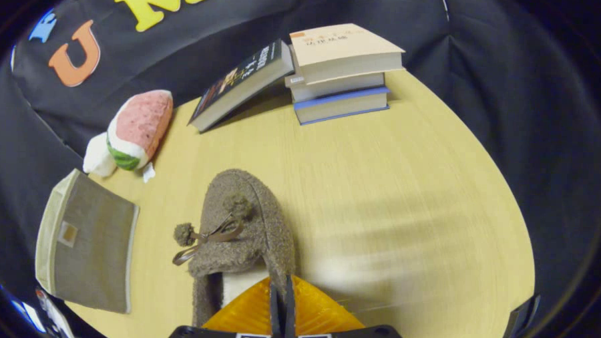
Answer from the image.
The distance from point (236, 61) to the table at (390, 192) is 65.6 centimetres.
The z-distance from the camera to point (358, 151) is 30.1 centimetres.
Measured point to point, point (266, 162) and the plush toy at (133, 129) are 35.6 centimetres apart.
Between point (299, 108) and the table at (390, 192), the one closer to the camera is the table at (390, 192).
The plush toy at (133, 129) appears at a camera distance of 38.4 centimetres.
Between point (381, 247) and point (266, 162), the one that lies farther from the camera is point (266, 162).
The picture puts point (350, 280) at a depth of 18.6 centimetres.
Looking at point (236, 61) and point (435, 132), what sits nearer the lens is point (435, 132).
